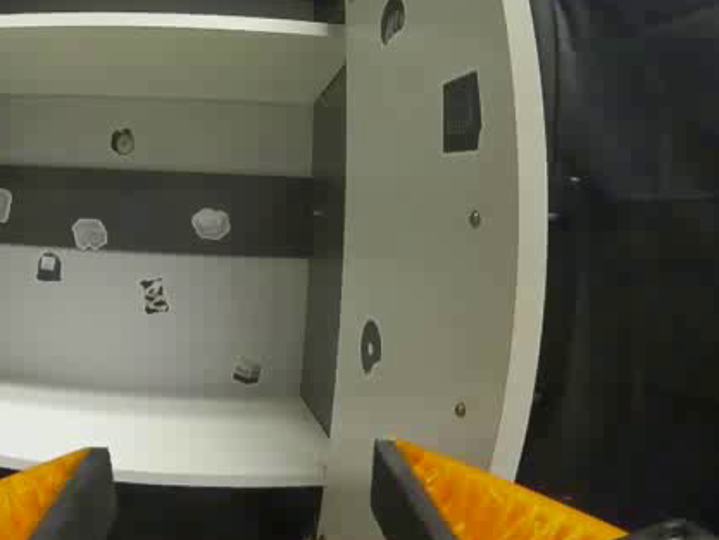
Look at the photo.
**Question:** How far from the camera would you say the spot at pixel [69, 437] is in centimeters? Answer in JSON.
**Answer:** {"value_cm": 48.1}

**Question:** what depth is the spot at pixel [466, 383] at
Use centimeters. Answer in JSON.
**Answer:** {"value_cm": 25.1}

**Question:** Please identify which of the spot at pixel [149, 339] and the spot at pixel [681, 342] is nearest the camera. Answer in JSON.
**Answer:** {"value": "spot at pixel [149, 339]"}

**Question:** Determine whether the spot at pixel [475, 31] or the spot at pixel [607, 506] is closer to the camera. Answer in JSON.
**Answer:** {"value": "spot at pixel [475, 31]"}

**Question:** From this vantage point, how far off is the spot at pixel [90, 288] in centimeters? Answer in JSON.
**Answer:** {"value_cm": 66.1}

